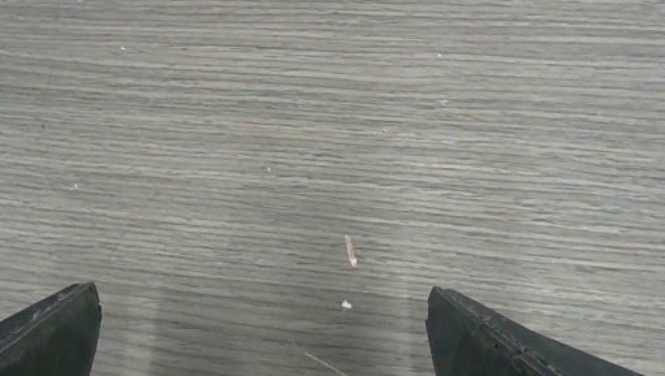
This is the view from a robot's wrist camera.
How far off is the point at (384, 3) from whoever took this picture?
(1) 12.6 cm
(2) 22.4 cm
Answer: 2
How far off is the point at (363, 251) from whoever took this picture?
(1) 18.3 cm
(2) 36.6 cm
Answer: 1
How far off is the point at (327, 24) from whoever took this picture?
(1) 38.4 cm
(2) 22.1 cm
(3) 66.8 cm
Answer: 2
How far off is the point at (452, 295) from whoever took this picture?
(1) 6.5 cm
(2) 1.4 cm
(3) 14.0 cm
(4) 3.1 cm
Answer: 3
How far off is the point at (482, 234) from whoever took this picture?
(1) 33.1 cm
(2) 18.4 cm
(3) 59.6 cm
(4) 10.2 cm
Answer: 2
How far off is the point at (331, 264) from whoever took this picture?
(1) 18.1 cm
(2) 37.0 cm
Answer: 1
I'm wondering how far the point at (327, 24) is from the point at (384, 3).
(1) 2.3 cm
(2) 4.8 cm
Answer: 1
